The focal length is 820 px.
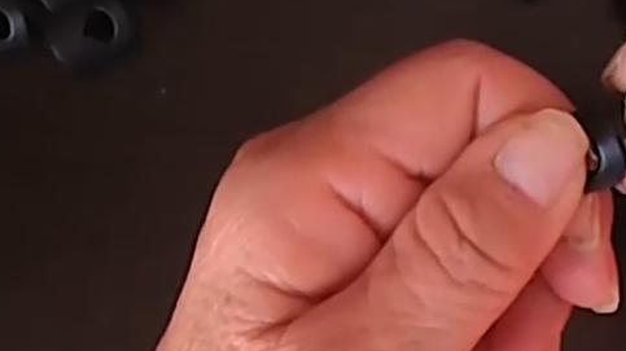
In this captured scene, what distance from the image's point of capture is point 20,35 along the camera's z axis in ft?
0.700

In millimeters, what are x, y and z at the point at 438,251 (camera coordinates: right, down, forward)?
(21, 12, 131)

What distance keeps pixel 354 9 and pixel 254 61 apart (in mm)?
31

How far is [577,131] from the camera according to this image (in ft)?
0.444

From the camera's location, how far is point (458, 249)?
0.131m

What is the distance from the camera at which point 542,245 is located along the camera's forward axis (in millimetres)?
136

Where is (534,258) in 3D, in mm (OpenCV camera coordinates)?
(37, 14, 135)

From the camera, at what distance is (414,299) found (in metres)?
0.129

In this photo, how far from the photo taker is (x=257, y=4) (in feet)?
0.723

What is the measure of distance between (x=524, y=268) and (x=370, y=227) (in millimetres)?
27

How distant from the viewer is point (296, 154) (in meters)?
0.140

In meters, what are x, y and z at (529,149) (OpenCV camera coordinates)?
(0.037, -0.004, 0.135)

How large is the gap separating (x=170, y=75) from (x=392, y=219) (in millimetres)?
97

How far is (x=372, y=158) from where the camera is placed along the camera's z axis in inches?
5.46

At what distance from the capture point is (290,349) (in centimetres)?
13.0
